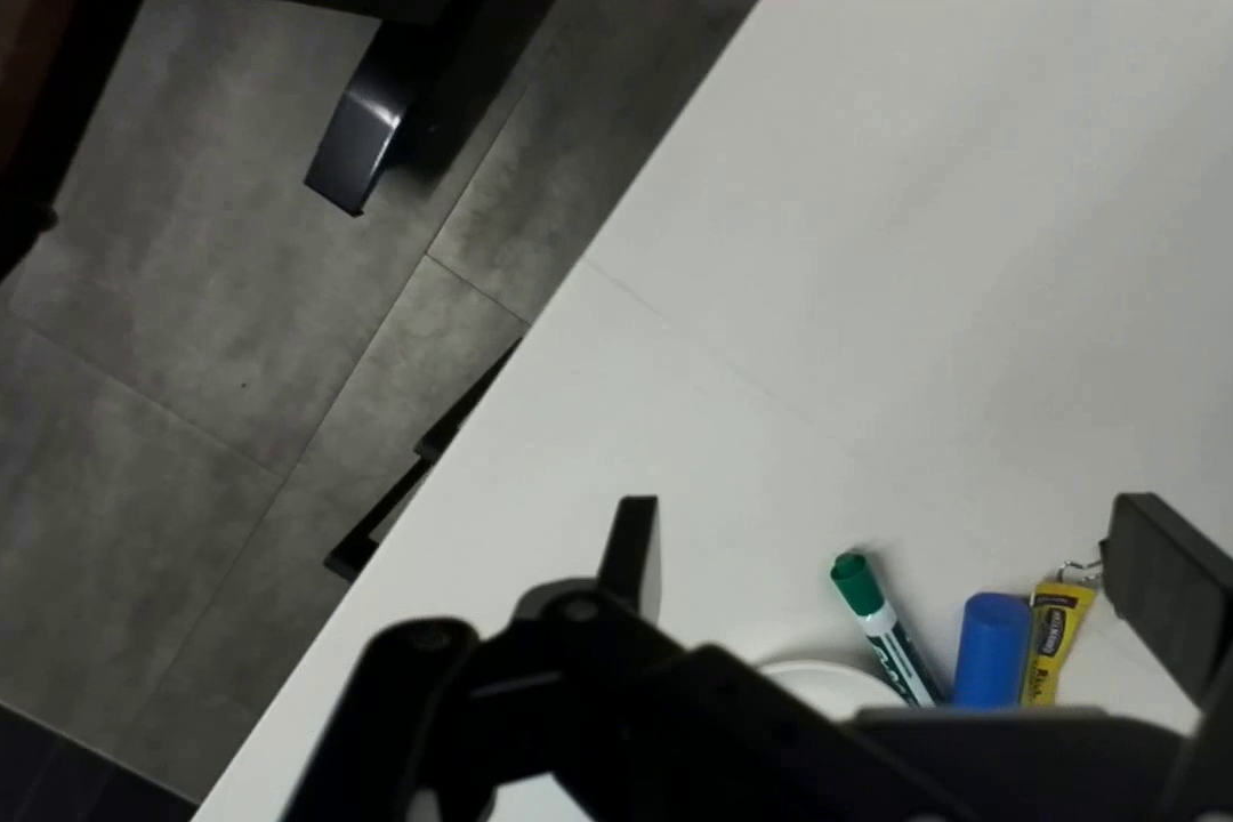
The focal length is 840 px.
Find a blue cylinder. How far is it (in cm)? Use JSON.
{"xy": [997, 612], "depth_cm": 37.0}
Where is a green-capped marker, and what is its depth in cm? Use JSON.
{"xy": [849, 572], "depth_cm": 37.7}
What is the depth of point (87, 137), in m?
1.143
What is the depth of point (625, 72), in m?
1.114
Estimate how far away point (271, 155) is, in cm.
115.2
